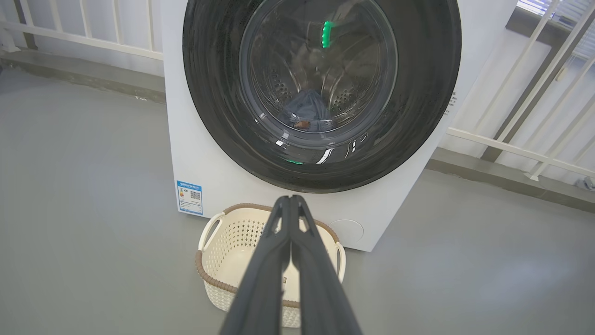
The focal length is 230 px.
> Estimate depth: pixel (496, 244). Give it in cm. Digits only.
82.5
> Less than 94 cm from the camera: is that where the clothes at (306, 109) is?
yes
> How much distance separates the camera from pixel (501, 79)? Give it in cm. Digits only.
112.2
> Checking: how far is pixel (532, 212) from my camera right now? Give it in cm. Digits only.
108.4
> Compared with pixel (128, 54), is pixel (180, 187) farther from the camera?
no
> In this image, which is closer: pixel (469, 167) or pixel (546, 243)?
pixel (546, 243)
